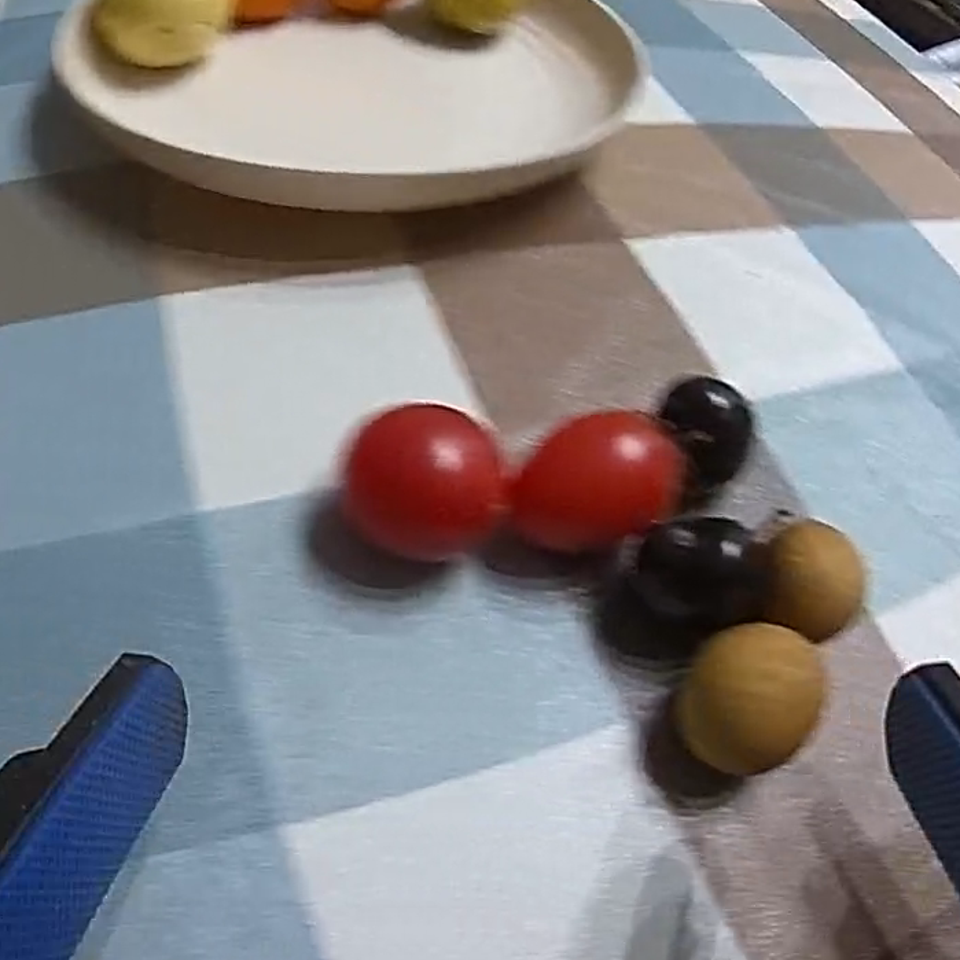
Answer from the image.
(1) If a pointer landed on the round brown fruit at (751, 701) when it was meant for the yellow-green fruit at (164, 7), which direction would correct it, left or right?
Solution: left
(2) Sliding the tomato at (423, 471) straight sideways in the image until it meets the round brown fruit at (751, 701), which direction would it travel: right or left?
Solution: right
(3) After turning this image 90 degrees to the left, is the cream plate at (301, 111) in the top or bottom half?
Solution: bottom
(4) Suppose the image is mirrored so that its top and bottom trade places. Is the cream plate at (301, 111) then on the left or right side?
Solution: left
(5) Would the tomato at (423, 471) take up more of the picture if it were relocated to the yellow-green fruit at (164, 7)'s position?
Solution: no
